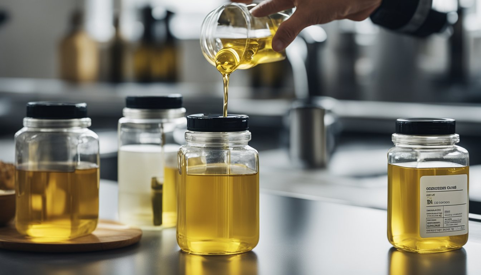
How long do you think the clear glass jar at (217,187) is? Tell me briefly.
Around 14 cm, longest side.
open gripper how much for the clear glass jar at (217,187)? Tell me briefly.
Around 8 cm across.
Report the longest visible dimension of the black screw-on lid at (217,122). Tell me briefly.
Approximately 6 cm.
